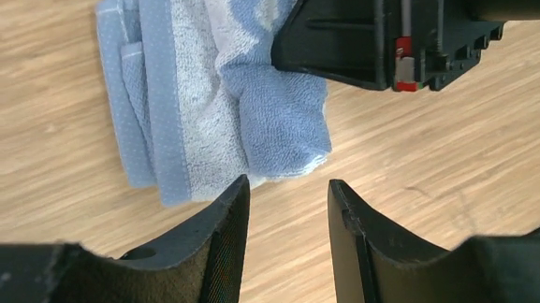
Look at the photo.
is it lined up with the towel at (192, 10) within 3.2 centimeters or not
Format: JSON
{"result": false}
